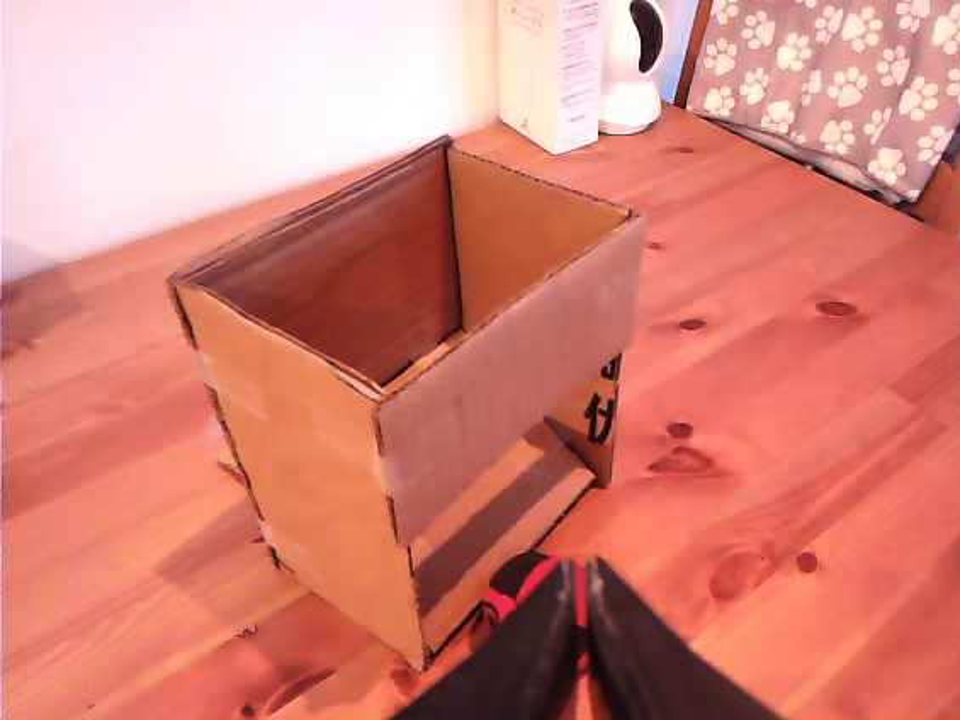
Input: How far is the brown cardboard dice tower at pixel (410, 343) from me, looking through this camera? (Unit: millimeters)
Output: 402 millimeters.
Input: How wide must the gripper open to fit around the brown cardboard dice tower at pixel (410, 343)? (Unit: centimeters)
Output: 18.1 centimeters.
